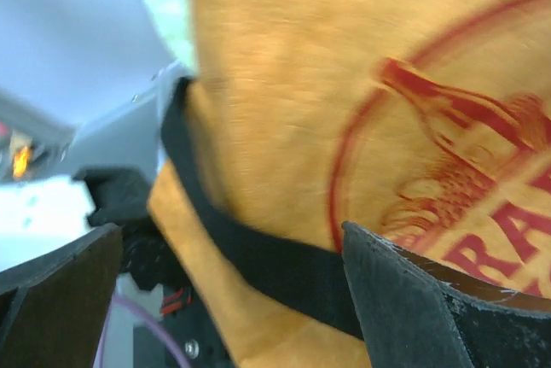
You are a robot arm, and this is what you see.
Operator: Horizontal alignment with the black strap near 267,257 requires moving which way, left or right?
Robot: right
